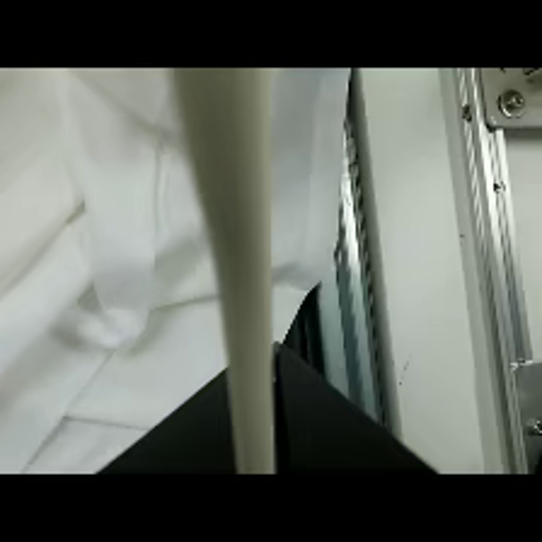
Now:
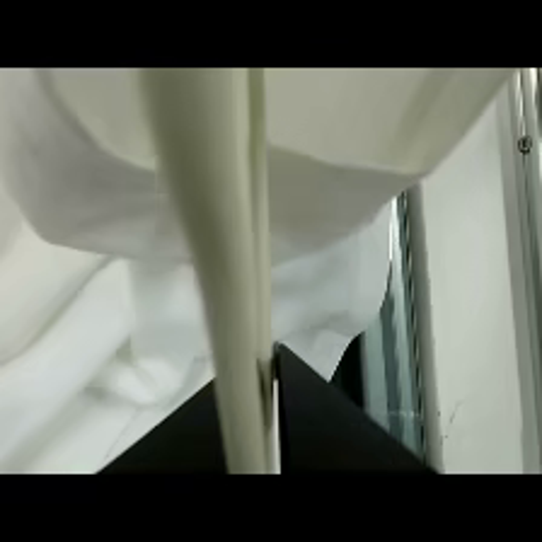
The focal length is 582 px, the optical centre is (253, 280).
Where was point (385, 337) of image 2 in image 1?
[340, 292]
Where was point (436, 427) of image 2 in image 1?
[391, 375]
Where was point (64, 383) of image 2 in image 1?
[32, 324]
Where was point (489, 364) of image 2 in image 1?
[441, 316]
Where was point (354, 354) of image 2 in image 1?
[312, 307]
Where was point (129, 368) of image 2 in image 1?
[92, 315]
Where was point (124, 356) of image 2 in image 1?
[86, 304]
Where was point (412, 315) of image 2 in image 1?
[365, 271]
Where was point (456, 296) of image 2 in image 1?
[406, 253]
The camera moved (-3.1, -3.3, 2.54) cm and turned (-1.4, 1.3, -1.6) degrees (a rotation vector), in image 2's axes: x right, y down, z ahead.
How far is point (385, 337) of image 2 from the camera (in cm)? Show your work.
Match in image 1: (340, 292)
Lens distortion: small
With the camera's turn undone = (340, 292) rotated by (1.4, -1.3, 1.6) degrees = (326, 280)
Parallax in x = 326 − 385 = -59 px
Pixels from centre = 326 − 253 = 73 px
Depth = (focal length × move right − pixels from centre × move ahead) ÷ parallax = (582 × (-3.1) − 73 × 2.54) ÷ (-59) = (-1804.2 − 185.42) ÷ (-59) = -1989.62 ÷ (-59) = 33.7 cm
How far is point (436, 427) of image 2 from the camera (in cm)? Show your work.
Match in image 1: (391, 375)
Lens distortion: small
With the camera's turn undone = (391, 375) rotated by (1.4, -1.3, 1.6) degrees = (374, 364)
Parallax in y = 364 − 427 = -63 px
Pixels from centre = 364 − 280 = 84 px
Depth = (focal length × move down − pixels from centre × move ahead) ÷ parallax = (582 × (-3.3) − 84 × 2.54) ÷ (-63) = (-1920.6 − 213.36) ÷ (-63) = -2133.96 ÷ (-63) = 33.9 cm
